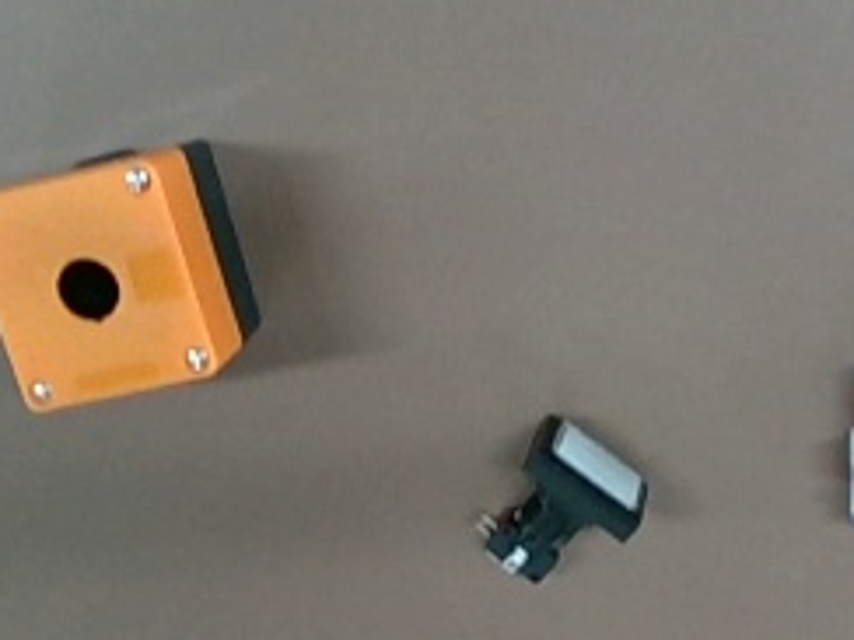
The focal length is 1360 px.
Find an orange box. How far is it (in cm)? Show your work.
Position in the image: (117, 278)
Endpoints: (80, 165), (144, 391)
Apparent size = √((144 − 80)² + (391 − 165)²) = 235 px
Physical size ≈ 7.9 cm
Distance from the camera = focal length × physical size / apparent size = 1360 × 7.9 / 235 = 45.7 cm
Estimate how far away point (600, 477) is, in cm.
51.9
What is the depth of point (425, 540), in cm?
55.7
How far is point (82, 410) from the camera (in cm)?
54.0
